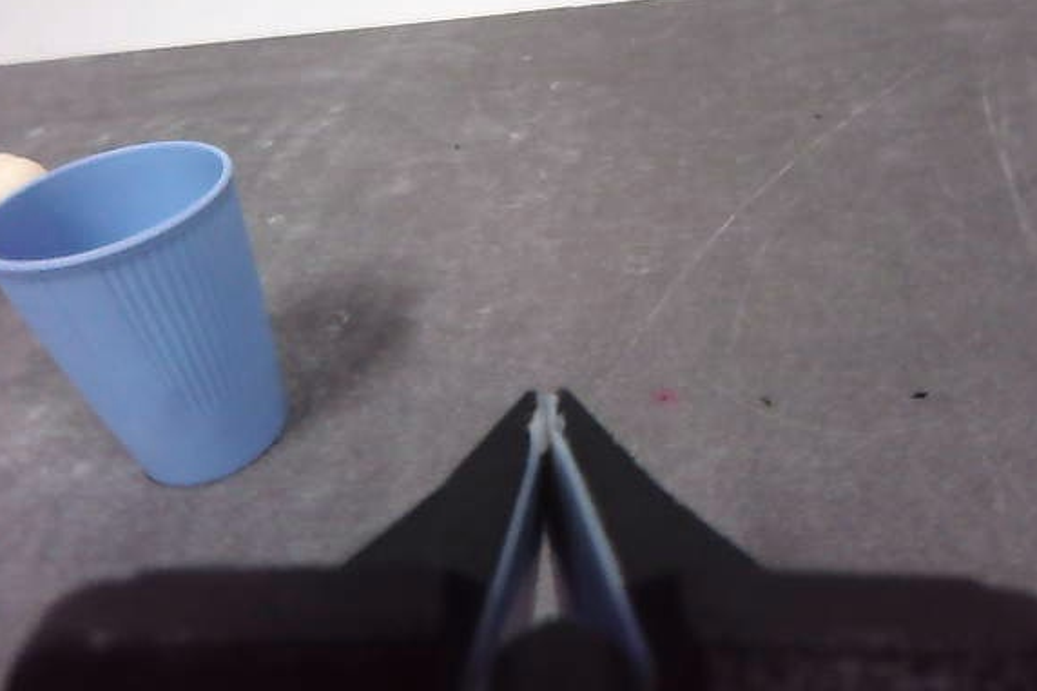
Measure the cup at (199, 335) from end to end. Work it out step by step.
Real size ≈ 12.3 cm
Opposite edges: (70, 164), (276, 437)
Size in the image = √((276 − 70)² + (437 − 164)²) = 342 px
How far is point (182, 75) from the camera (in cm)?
73.0
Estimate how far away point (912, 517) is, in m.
0.25
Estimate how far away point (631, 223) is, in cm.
41.5
